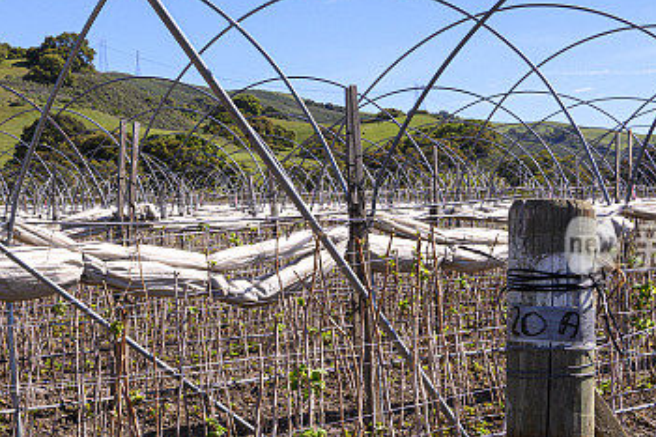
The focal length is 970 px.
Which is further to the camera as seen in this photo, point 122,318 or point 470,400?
point 470,400

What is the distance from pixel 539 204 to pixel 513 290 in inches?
5.2

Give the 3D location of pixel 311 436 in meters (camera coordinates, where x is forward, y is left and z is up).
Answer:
(4.09, 0.08, -0.93)

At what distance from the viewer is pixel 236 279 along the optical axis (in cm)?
580

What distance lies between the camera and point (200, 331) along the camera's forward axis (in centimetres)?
735

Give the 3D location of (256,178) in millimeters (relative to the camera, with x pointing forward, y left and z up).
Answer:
(31332, 2338, 1300)

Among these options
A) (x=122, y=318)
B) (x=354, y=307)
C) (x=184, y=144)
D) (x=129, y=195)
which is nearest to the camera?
(x=122, y=318)

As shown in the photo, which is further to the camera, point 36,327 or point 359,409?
point 36,327

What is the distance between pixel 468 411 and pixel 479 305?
6.47 ft

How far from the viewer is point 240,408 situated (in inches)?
284

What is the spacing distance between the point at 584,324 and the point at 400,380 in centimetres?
563

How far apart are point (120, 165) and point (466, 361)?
377 cm

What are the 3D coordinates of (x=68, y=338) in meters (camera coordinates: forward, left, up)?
(8.62, 2.38, -1.10)

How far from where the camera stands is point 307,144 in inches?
664

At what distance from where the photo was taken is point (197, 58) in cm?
290

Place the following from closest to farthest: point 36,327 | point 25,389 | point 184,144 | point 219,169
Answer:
point 25,389
point 36,327
point 219,169
point 184,144

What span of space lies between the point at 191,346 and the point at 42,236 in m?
2.65

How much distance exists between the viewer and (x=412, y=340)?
4.90 meters

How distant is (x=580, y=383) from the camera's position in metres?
1.43

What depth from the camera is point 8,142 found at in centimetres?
5328

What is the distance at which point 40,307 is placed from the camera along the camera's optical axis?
7.93 metres

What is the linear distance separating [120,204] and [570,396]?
306 inches

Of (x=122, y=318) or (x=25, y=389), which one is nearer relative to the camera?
(x=122, y=318)
